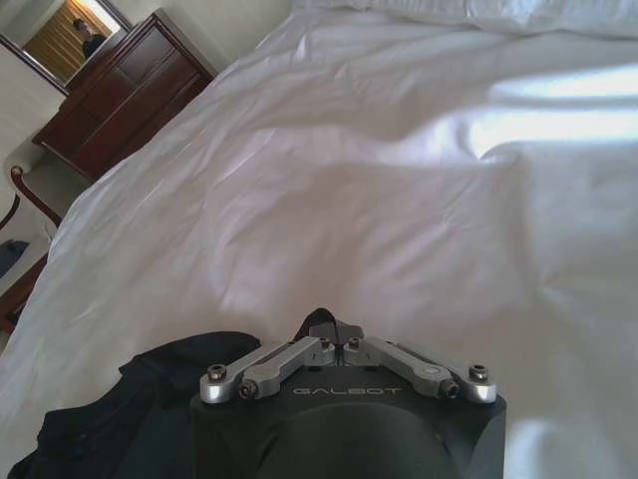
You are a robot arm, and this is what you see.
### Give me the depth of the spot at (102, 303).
25.4 inches

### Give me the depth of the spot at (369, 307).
12.0 inches

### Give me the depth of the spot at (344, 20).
29.1 inches

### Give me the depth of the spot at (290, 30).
40.2 inches

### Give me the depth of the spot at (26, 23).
100.9 inches

